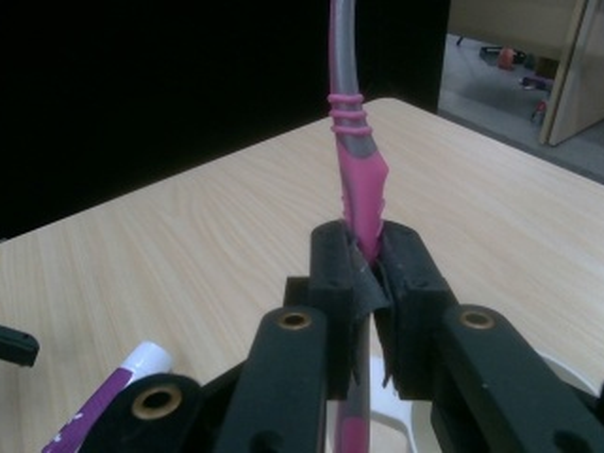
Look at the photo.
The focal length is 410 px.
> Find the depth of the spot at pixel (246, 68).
I'd say 0.815 meters.
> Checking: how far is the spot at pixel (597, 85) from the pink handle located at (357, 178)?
Around 1.966 meters, point to point.
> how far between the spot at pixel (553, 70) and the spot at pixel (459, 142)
The distance is about 2.069 meters.
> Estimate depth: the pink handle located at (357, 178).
The pink handle located at (357, 178) sits about 0.090 meters away.
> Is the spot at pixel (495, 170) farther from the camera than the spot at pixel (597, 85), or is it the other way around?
The spot at pixel (597, 85).
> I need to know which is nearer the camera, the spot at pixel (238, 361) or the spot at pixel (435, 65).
the spot at pixel (238, 361)
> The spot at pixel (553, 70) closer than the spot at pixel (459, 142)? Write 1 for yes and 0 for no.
0
